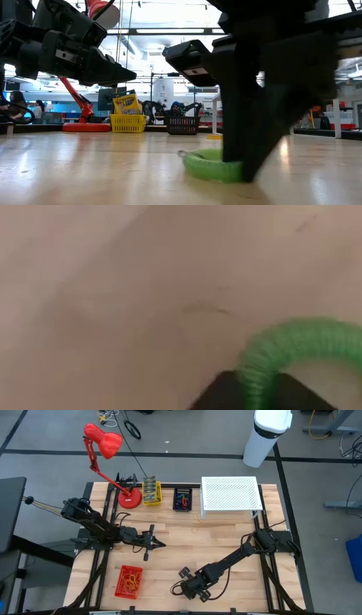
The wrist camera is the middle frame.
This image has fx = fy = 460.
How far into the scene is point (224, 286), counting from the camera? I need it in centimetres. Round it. 11 centimetres
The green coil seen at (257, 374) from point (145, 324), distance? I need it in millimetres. 28 millimetres
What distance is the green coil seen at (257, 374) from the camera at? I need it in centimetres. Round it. 10 centimetres
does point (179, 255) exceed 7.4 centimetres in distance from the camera yes
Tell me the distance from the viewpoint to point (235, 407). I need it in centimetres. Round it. 9 centimetres
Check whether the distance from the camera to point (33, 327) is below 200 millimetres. yes
